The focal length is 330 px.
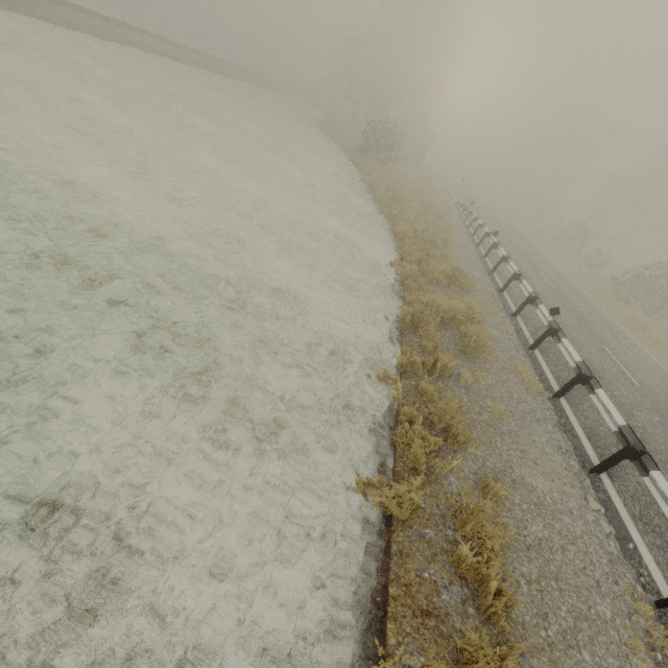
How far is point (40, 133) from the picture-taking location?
30.9ft

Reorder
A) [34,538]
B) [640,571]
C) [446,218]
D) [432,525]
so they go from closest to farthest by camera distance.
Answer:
[34,538] < [432,525] < [640,571] < [446,218]

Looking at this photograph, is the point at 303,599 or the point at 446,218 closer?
the point at 303,599

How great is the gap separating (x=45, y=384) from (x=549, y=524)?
6942 mm

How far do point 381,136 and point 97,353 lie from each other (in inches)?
1039

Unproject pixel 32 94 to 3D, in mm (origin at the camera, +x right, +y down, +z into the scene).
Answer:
(-10340, -8225, 11469)

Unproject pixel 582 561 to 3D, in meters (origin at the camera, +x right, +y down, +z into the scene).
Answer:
(3.34, 3.04, 4.48)

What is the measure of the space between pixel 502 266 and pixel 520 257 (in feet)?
15.1

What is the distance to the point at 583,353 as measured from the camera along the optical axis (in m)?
10.4

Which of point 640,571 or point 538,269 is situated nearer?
point 640,571

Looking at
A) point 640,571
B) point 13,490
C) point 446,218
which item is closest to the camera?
point 13,490

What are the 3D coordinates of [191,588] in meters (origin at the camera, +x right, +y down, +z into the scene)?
(-1.33, 2.37, 3.12)

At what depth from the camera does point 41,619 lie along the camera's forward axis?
2645 millimetres

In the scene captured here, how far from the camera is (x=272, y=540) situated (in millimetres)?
3664

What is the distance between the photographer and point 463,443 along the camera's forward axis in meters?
5.05

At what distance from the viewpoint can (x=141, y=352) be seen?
498 cm

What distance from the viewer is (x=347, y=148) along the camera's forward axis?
90.9ft

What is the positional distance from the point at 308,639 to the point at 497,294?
1209cm

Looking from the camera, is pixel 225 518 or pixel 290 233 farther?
pixel 290 233

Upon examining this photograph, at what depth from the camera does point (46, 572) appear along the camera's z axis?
9.37 ft

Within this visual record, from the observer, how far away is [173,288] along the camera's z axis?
643cm

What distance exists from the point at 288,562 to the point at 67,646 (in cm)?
185
